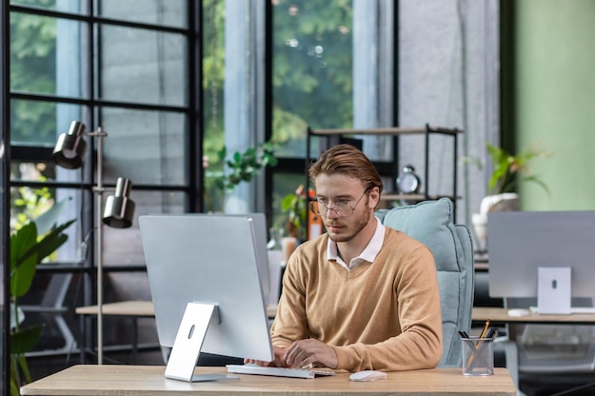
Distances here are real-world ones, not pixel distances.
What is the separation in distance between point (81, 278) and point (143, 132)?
0.93 m

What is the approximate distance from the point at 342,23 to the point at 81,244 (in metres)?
2.89

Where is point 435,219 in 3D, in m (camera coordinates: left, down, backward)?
(-0.41, 0.06, -2.91)

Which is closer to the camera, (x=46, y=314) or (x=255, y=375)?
(x=255, y=375)

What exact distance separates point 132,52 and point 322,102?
1843mm

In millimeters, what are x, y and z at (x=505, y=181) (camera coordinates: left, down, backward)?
(-1630, -130, -7731)

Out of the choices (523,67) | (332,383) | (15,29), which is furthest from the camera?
(523,67)

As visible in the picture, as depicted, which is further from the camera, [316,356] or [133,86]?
[133,86]

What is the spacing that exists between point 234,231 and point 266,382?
0.34 m

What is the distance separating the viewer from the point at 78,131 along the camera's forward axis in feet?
14.4

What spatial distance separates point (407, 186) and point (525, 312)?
2189 millimetres

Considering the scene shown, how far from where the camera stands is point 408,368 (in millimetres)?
2266

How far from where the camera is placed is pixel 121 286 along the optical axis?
5.68m

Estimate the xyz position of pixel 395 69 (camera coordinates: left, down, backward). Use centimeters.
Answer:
(-76, -99, -762)

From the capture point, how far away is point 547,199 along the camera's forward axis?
7.44 metres

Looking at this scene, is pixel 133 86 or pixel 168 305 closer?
pixel 168 305

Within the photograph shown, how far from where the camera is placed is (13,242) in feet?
14.8

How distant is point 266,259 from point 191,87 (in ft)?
7.70

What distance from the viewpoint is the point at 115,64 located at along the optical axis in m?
5.63

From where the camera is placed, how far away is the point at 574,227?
12.1 ft

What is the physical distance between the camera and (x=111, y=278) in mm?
5625

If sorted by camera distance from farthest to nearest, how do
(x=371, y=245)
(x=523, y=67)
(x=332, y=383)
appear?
(x=523, y=67)
(x=371, y=245)
(x=332, y=383)

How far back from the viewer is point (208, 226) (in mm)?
2068
